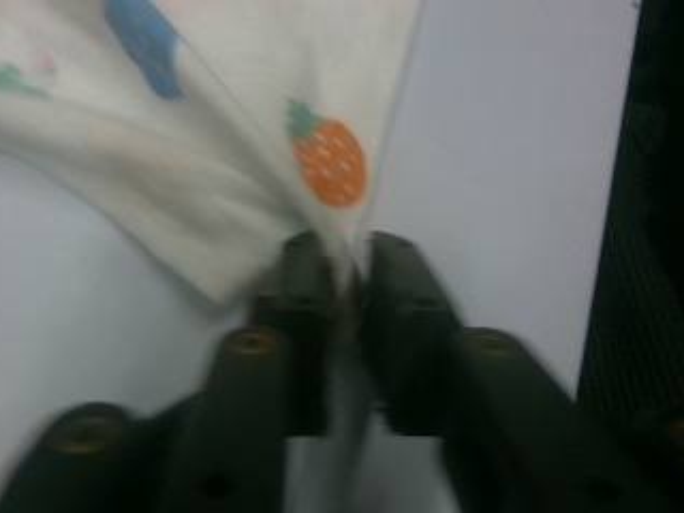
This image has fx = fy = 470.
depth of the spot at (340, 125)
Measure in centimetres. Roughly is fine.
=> Maybe 12 centimetres.
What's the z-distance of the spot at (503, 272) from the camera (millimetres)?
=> Approximately 119 millimetres.
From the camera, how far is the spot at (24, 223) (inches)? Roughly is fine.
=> I'd estimate 5 inches.
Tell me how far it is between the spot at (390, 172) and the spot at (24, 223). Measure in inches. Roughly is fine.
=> It comes to 4 inches.
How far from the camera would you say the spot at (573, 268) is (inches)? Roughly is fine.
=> 5 inches.
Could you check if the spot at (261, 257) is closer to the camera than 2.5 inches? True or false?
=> false
